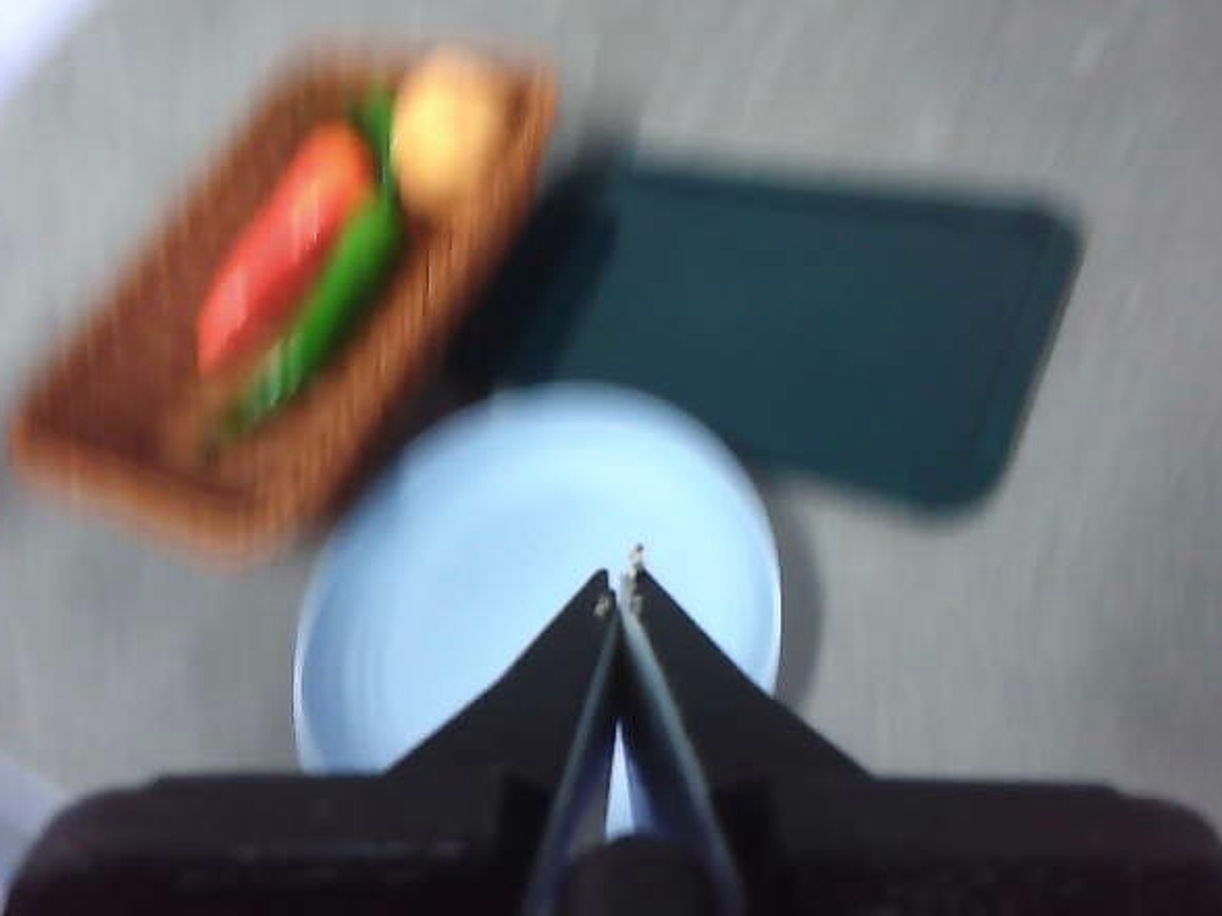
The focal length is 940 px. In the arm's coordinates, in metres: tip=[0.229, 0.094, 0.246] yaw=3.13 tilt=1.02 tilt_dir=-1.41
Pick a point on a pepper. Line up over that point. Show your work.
Pepper: at (321, 313)
Where the gripper would land: (803, 912)
Error right in the image ≈ -0.212 m
Error up in the image ≈ 0.276 m
Image right, in the arm's axes = (cos(yaw), sin(yaw)) = (cos(3.13), sin(3.13)) = (-1.000, 0.012)
Image up, in the arm's axes = (-sin(yaw), cos(yaw)) = (-0.012, -1.000)
Move = error right · image right + error up · image up = -0.212 · (-1.000, 0.012) + 0.276 · (-0.012, -1.000) = (0.209, -0.279) m
Goal = tip + move = (0.229, 0.094) + (0.209, -0.279) = (0.438, -0.185) m
Length of the move = √(0.209² + (-0.279)²) = 0.349 m
Already lined up (within 0.02 m)? 0.349 ≥ 0.02, so no
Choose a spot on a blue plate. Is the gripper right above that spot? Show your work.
Blue plate: at (498, 540)
Where the gripper would land: (803, 912)
Error right in the image ≈ -0.118 m
Error up in the image ≈ 0.150 m
Image right, in the arm's axes = (cos(yaw), sin(yaw)) = (cos(3.13), sin(3.13)) = (-1.000, 0.012)
Image up, in the arm's axes = (-sin(yaw), cos(yaw)) = (-0.012, -1.000)
Move = error right · image right + error up · image up = -0.118 · (-1.000, 0.012) + 0.150 · (-0.012, -1.000) = (0.116, -0.151) m
Goal = tip + move = (0.229, 0.094) + (0.116, -0.151) = (0.345, -0.057) m
Length of the move = √(0.116² + (-0.151)²) = 0.190 m
Lined up (within 0.02 m)? 0.190 ≥ 0.02, so no
